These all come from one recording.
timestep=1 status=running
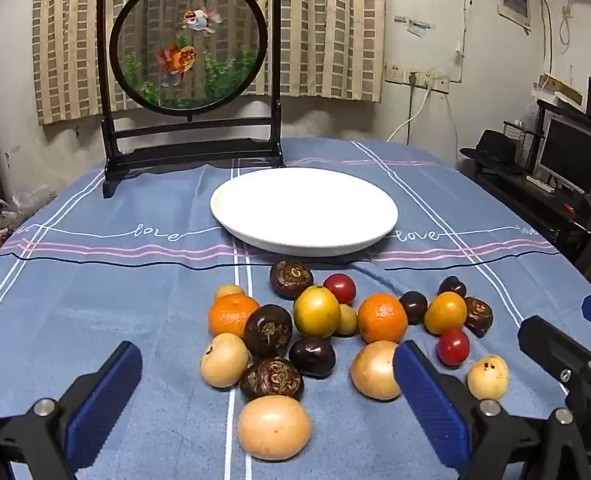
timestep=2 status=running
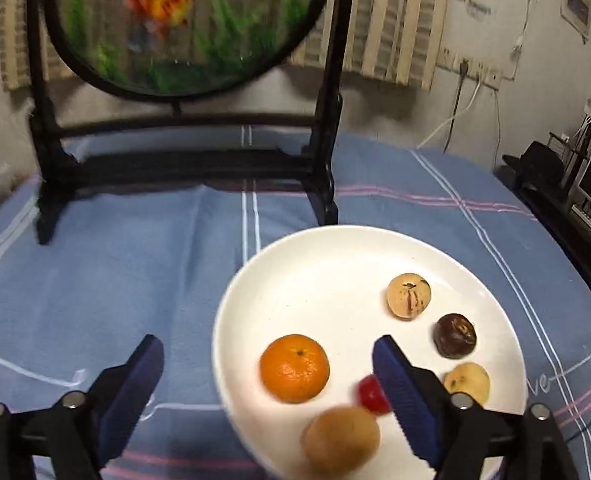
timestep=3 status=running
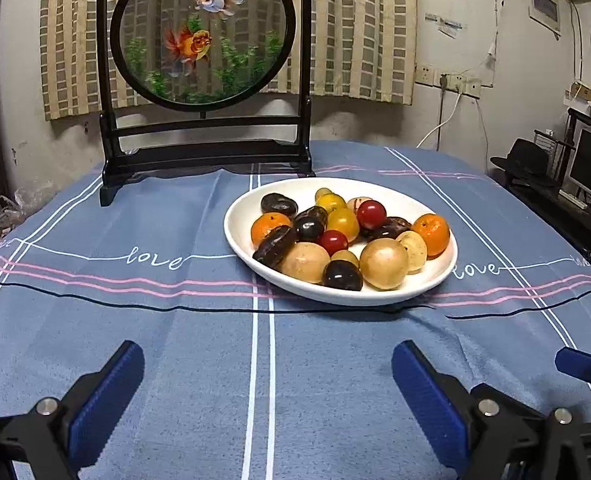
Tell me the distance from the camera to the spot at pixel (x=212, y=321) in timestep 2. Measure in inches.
8.7 inches
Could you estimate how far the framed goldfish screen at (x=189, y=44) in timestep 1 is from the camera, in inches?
18.5 inches
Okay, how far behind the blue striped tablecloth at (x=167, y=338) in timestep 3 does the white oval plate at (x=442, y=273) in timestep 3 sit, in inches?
1.7 inches
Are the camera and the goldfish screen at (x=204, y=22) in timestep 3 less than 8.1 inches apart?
no
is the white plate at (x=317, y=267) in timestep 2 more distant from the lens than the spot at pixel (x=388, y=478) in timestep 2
yes
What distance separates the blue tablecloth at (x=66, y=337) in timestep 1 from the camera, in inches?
8.5 inches
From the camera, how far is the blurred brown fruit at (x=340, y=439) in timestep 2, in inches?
5.6 inches
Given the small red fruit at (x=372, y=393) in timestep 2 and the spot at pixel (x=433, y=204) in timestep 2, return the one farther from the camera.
the spot at pixel (x=433, y=204) in timestep 2
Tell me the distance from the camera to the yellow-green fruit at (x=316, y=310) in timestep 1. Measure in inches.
9.1 inches
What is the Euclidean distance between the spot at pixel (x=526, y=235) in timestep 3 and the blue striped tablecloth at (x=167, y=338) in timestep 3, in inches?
19.5 inches
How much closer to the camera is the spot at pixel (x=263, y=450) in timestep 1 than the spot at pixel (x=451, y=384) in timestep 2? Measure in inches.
1.3 inches
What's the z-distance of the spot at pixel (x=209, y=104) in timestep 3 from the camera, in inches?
18.1 inches
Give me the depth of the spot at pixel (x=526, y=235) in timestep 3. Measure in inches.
14.9 inches
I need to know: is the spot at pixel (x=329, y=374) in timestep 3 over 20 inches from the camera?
no
